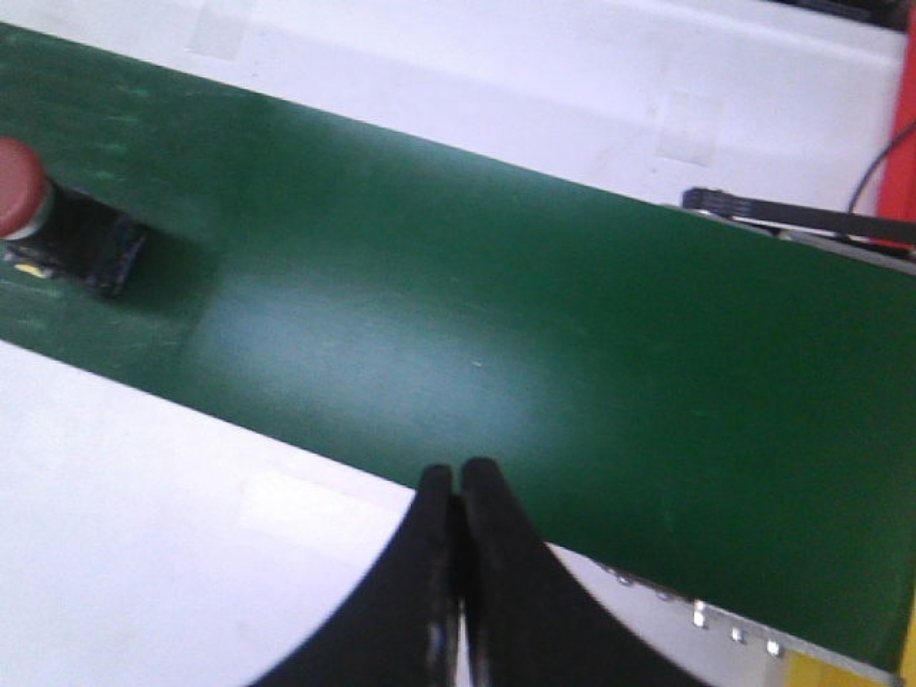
Operator: What is the lateral distance, with direction, from the gripper tips to the red button at (x=30, y=175)? A rough figure will do.
Robot: left 15 cm
Operator: tcp to the red button at (x=30, y=175) along the approach axis, how far
A rough figure will do.
Robot: 14 cm
